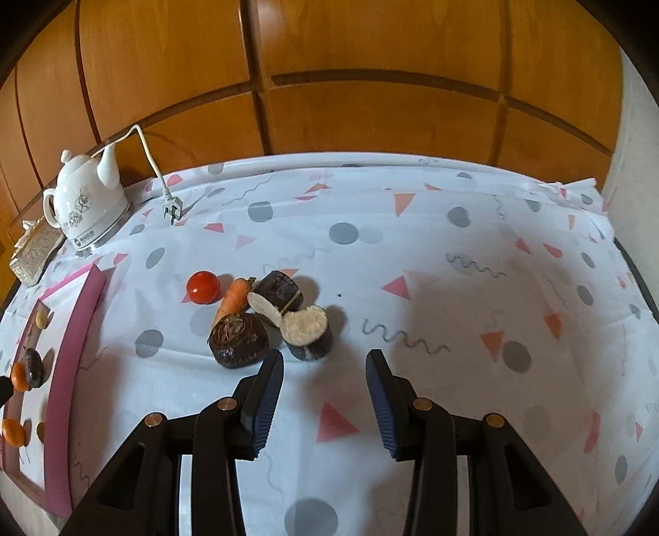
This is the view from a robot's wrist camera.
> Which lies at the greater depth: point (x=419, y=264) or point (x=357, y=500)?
point (x=419, y=264)
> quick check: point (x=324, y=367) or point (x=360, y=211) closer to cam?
point (x=324, y=367)
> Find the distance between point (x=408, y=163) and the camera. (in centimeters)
34.2
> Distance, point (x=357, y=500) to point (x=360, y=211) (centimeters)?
26.4
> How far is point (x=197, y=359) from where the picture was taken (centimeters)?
16.8
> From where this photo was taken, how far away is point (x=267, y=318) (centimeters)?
18.7
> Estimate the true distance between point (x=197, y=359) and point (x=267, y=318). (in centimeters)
6.3
